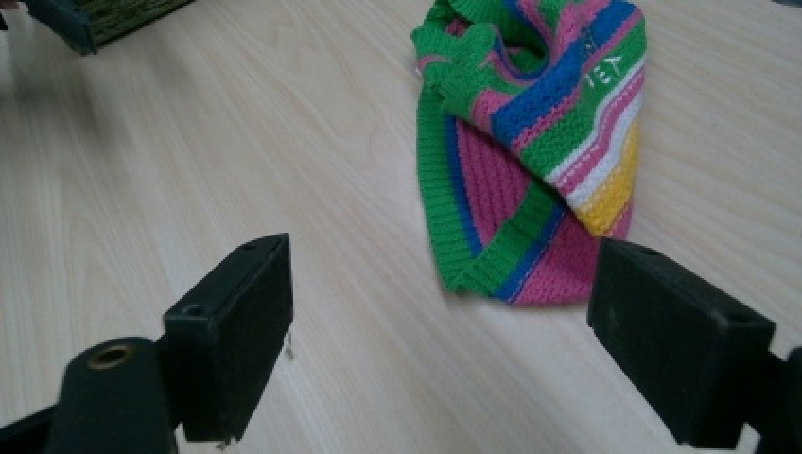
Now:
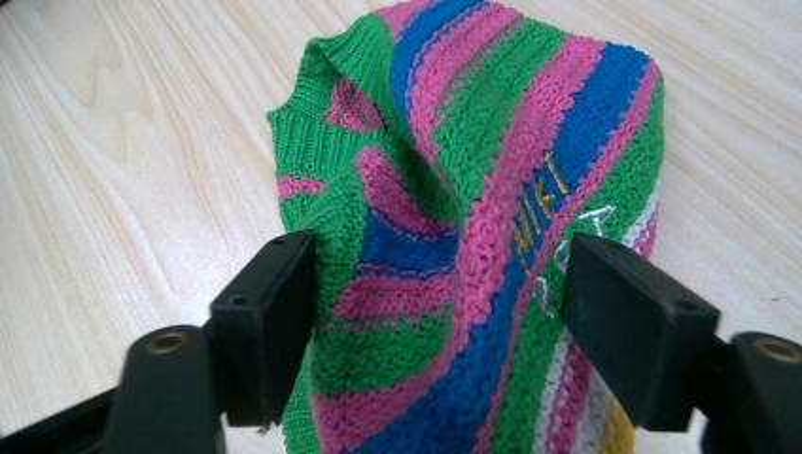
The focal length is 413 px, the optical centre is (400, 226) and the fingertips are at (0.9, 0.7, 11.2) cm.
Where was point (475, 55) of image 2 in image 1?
out of view
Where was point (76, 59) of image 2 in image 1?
[261, 22]
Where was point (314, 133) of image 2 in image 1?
[440, 37]
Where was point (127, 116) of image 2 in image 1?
[300, 49]
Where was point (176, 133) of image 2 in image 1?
[335, 57]
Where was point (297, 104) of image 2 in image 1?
[426, 29]
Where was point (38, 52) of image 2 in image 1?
[233, 18]
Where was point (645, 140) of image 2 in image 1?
[636, 33]
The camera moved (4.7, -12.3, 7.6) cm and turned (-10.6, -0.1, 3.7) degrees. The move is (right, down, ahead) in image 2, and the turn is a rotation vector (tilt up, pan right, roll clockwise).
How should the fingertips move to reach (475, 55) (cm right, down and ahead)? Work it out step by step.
In image 1: out of view, so can't triangulate
Depth by eye ≈ 10.4 cm
Right of the camera = (x − centre x) × depth ÷ focal length = (475 − 400) × 10.4 ÷ 413 = 1.9 cm
Down from the camera = (y − centre y) × depth ÷ focal length = (55 − 226) × 10.4 ÷ 413 = -4.3 cm
From the fingertips = (right, down, depth) − fingertips = (1.9, -4.3, 10.4) − (0.9, 0.7, 11.2) = (1.0, -5.0, -0.8) cm
Is that point where the fingertips would close? no
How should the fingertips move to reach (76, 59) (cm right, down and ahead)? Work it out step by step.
In image 1: (261, 22)
Lens distortion: small
With the camera's turn undone = (261, 22) rotated by (10.6, 0.1, -3.7) degrees = (228, -73)
Parallax in x = 228 − 76 = 152 px
Pixels from centre = 228 − 400 = -172 px
Depth = (focal length × move right − pixels from centre × move ahead) ÷ parallax = (413 × 4.7 − (-172) × 7.6) ÷ 152 = (1941.1 − (-1307.2)) ÷ 152 = 3248.3 ÷ 152 = 21.4 cm
Right of the camera ≈ -17.0 cm
Down from the camera ≈ -8.8 cm
From the fingertips = (right, down, depth) − fingertips = (-17.0, -8.8, 21.4) − (0.9, 0.7, 11.2) = (-17.9, -9.5, 10.2) cm
Is that point where the fingertips would close? no
